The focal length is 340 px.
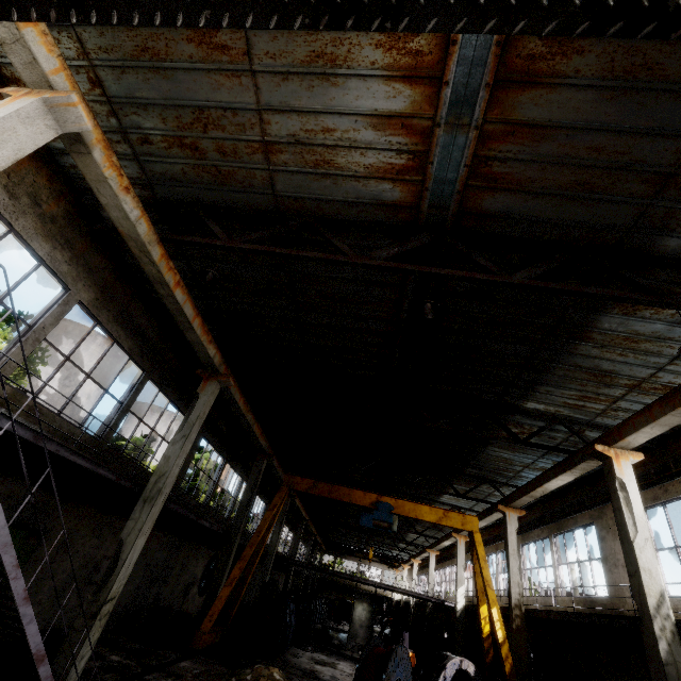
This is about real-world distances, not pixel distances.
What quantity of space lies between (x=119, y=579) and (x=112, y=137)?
33.3 feet

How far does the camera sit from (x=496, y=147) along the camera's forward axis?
19.8ft

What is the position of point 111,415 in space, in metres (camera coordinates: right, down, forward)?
(-7.59, 2.48, 11.27)

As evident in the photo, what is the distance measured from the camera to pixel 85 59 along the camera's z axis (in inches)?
246

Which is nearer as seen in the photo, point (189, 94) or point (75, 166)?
point (189, 94)

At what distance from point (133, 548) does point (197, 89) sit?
10.4 meters

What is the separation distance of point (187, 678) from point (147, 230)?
40.5 feet

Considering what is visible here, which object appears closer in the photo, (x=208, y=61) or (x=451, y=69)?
(x=451, y=69)

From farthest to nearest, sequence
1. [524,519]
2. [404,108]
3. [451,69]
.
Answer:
[524,519] → [404,108] → [451,69]

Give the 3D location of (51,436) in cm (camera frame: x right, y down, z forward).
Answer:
(-544, 181, 641)

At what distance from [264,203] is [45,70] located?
398 cm

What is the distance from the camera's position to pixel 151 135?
7.16 meters

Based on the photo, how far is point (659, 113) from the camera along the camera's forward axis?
5152 mm

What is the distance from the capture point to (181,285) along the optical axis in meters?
8.66

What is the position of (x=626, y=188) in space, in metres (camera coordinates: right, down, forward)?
(5.08, -2.69, 6.05)

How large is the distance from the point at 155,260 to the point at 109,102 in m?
3.09

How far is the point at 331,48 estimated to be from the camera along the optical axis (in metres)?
5.42

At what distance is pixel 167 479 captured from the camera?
372 inches

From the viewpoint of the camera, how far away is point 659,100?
5039 mm

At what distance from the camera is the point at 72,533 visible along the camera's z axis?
10273 millimetres

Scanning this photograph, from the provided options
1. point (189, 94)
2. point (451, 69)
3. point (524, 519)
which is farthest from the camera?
point (524, 519)

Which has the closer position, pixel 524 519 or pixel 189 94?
pixel 189 94

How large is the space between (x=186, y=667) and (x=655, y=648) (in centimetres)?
1262
